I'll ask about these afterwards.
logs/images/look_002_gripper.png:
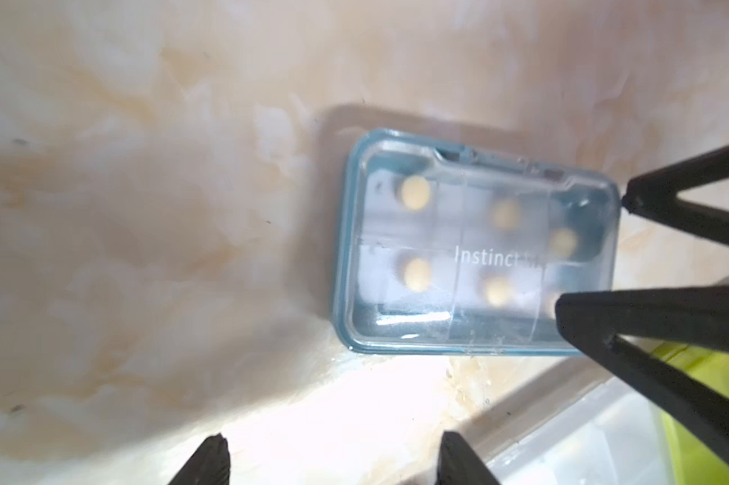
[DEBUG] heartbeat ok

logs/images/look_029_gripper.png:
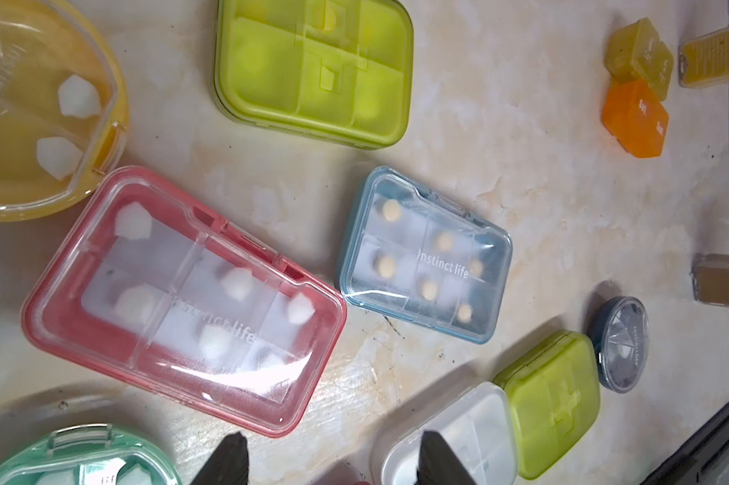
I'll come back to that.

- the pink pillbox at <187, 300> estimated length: 115 mm.
